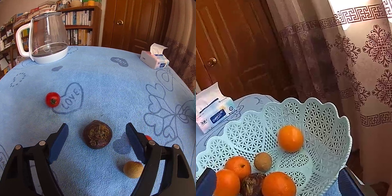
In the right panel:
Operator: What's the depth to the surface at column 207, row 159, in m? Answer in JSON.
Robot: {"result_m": 0.213}
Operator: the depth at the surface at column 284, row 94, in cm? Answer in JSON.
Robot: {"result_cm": 139.0}
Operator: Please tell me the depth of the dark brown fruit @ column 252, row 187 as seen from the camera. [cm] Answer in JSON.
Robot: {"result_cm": 16.6}
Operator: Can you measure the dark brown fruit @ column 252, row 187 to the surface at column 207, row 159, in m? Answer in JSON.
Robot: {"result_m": 0.098}
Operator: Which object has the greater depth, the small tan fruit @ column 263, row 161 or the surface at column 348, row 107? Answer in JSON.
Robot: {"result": "surface at column 348, row 107"}
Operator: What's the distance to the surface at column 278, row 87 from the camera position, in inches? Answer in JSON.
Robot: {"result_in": 53.7}
